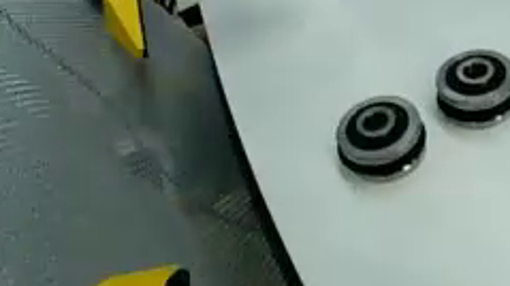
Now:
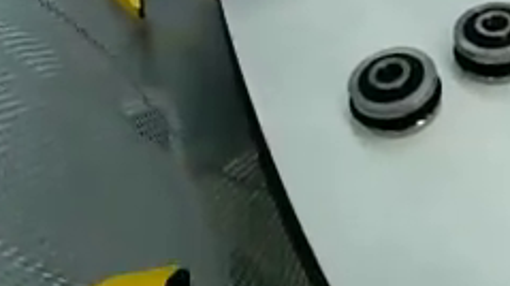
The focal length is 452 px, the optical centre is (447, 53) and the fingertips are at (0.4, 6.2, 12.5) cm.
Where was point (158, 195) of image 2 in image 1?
[153, 234]
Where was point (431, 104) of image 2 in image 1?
[416, 150]
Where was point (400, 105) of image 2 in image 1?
[386, 152]
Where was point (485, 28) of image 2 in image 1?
[466, 76]
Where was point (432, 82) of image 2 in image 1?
[416, 129]
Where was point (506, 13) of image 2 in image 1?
[486, 61]
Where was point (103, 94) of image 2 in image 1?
[99, 138]
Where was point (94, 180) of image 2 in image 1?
[90, 219]
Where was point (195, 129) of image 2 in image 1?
[190, 172]
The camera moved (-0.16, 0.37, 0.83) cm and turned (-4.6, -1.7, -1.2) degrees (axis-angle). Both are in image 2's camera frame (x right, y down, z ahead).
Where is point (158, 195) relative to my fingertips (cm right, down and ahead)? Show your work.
Match in image 1: (153, 234)
Lens distortion: too large to triangulate
Estimated depth ≈ 16.4 cm
Right of the camera ≈ -12.8 cm
Down from the camera ≈ 6.3 cm
Offset = (right, down, depth) - fingertips = (-12.8, 6.3, 16.4) - (0.4, 6.2, 12.5) = (-13.2, 0.1, 3.9) cm
Is that point where the fingertips would close? no
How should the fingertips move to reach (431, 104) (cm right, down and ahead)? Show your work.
Match in image 1: (416, 150)
Lens distortion: small
Corrected for the turn = (416, 150) rotated by (4.6, 1.7, 1.2) degrees = (428, 112)
Shift in y = 112 - 104 = 8 px, too small to triangulate
Estimated depth ≈ 20.0 cm
Right of the camera = (x - centre x) · depth / focal length = (431 - 447) · 20.0 / 452 = -0.7 cm
Down from the camera = (y - centre y) · depth / focal length = (104 - 53) · 20.0 / 452 = 2.3 cm
Offset = (right, down, depth) - fingertips = (-0.7, 2.3, 20.0) - (0.4, 6.2, 12.5) = (-1.1, -3.9, 7.5) cm
Is that point where the fingertips would close? no
